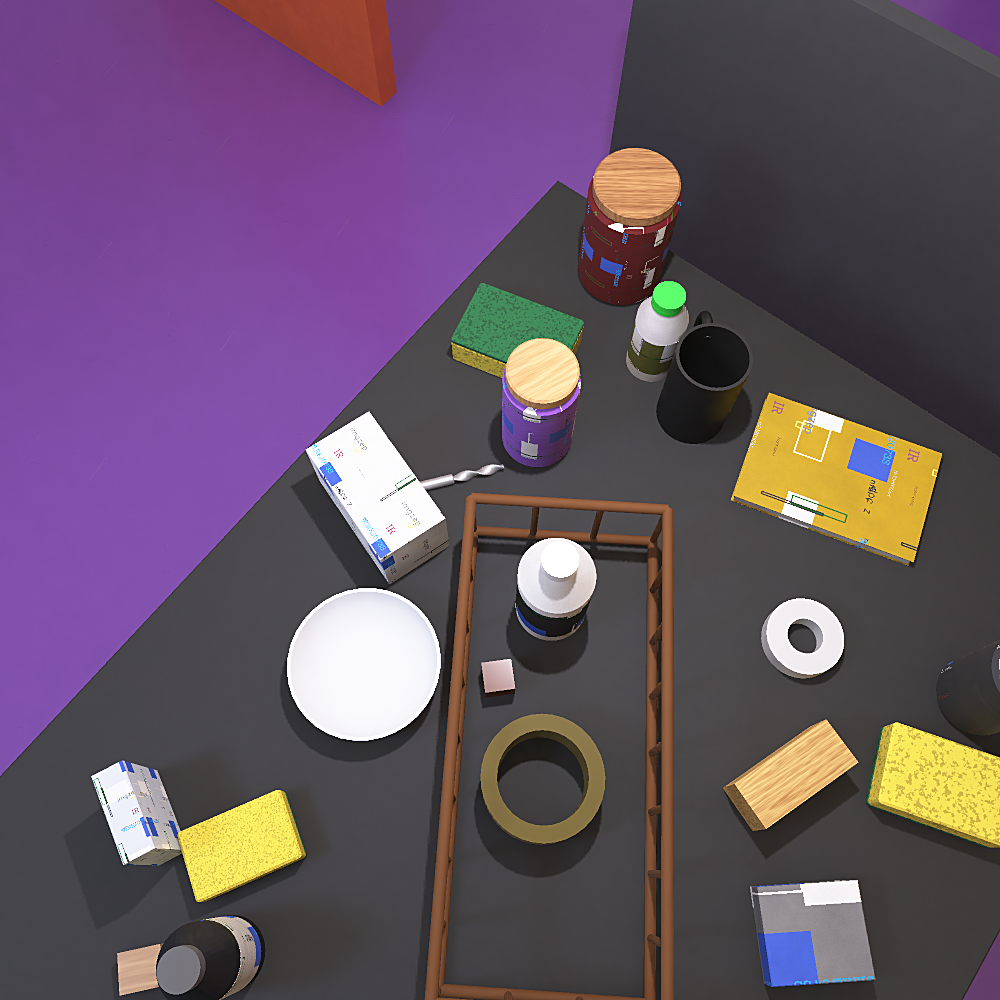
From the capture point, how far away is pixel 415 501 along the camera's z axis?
842mm

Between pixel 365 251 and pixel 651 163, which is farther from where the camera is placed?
pixel 365 251

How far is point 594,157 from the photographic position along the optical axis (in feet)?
6.01

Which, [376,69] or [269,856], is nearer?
[269,856]

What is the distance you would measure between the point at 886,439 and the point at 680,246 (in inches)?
16.66

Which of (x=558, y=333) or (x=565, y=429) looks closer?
(x=565, y=429)

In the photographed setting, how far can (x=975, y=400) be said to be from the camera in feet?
3.60

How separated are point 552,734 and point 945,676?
35.3cm

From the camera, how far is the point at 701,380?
0.96 meters

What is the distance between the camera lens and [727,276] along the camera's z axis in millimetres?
1215

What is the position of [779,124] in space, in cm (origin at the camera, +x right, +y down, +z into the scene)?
(28.5, -38.3, 97.2)

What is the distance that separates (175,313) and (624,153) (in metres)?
1.07

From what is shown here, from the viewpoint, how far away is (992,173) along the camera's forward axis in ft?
2.82

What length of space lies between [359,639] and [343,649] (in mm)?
17

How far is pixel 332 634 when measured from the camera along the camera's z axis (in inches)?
34.18

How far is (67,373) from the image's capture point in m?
1.66

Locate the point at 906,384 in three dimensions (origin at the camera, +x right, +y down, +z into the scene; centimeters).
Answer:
(49.2, -14.0, 115.3)

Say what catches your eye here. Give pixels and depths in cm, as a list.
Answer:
- sponge (241, 845): 78.6 cm
